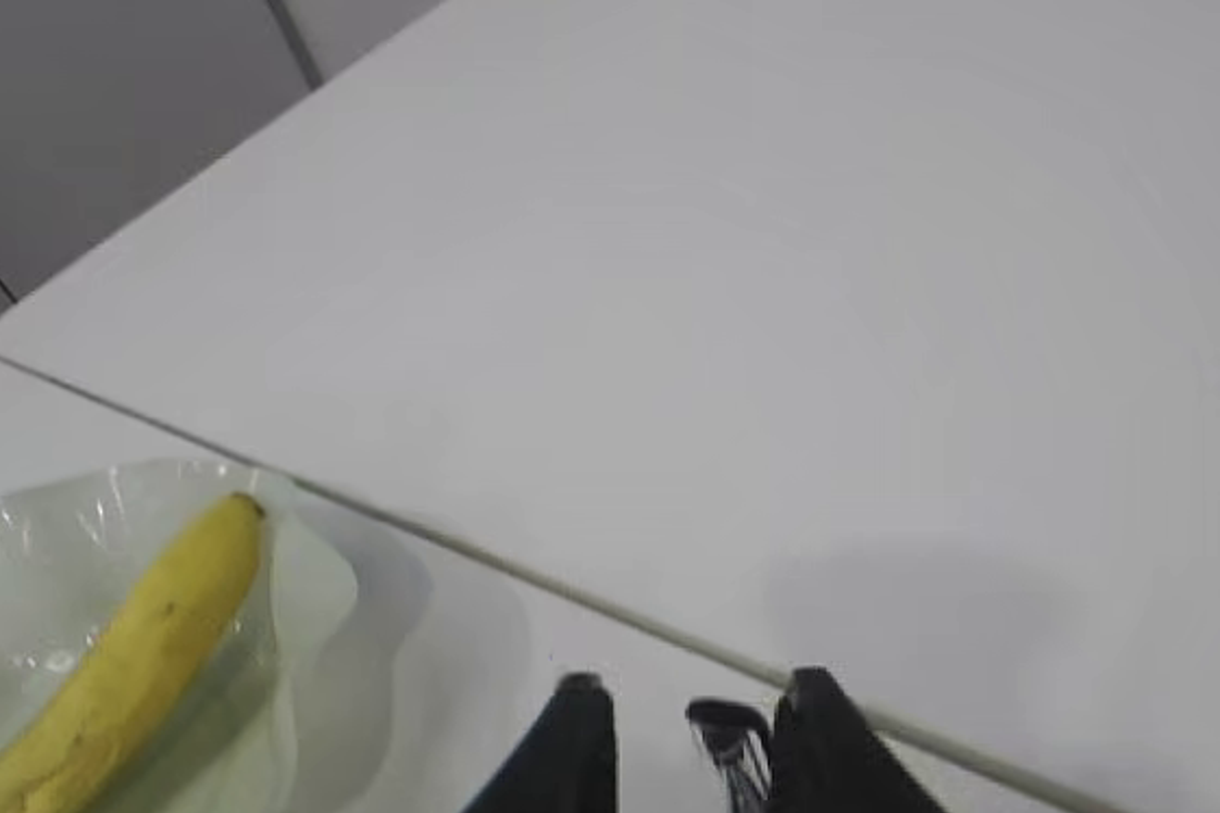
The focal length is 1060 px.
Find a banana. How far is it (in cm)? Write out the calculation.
Pixel: (138, 668)
Opposite edges: (86, 655), (163, 718)
Size in the image = sqrt((163 - 86)^2 + (718 - 655)^2) = 99 px
Real size: about 3.3 cm
Distance = focal length * real size / size in the image = 1060 * 3.3 / 99 = 35.3 cm
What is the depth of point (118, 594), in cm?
41.7
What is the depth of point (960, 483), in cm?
39.4
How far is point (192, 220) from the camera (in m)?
0.682
